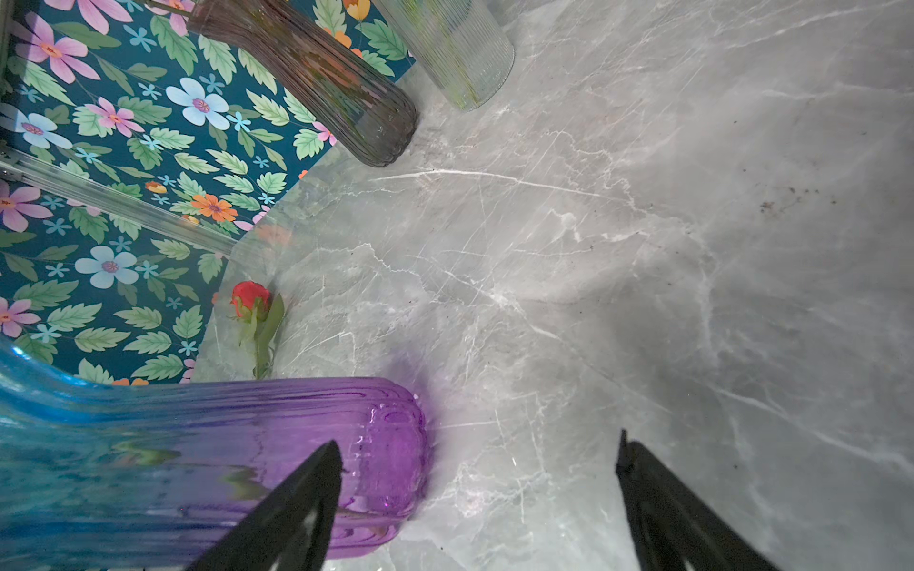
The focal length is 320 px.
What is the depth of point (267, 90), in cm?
55.4
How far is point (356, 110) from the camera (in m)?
0.370
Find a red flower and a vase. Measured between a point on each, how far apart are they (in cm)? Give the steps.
Red flower: pixel (249, 292), depth ≈ 49.5 cm
Vase: pixel (353, 100), depth ≈ 36.3 cm
Difference in the image plane ≈ 30.1 cm
Depth difference = 49.5 − 36.3 = 13.2 cm
Straight-line distance = √(difference in the image plane² + depth difference²) = √(30.1² + 13.2²) = 32.9 cm
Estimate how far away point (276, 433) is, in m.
0.175
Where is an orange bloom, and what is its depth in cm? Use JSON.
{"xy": [214, 207], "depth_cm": 74.8}
